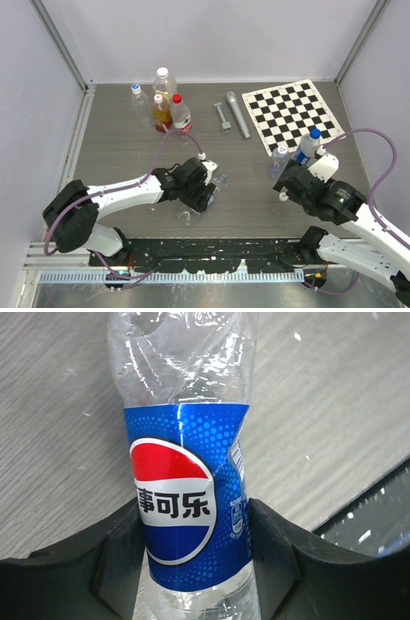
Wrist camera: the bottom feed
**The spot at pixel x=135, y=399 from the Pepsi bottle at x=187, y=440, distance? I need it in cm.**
Straight line: 3.2 cm.

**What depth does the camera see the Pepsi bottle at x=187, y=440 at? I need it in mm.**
Roughly 102 mm.

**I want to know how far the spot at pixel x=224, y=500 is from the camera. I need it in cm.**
Roughly 11.3 cm from the viewpoint.

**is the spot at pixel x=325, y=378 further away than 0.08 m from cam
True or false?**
True.

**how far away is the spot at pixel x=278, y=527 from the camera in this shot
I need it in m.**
Maybe 0.097 m.

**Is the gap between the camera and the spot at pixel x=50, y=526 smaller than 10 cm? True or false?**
False.

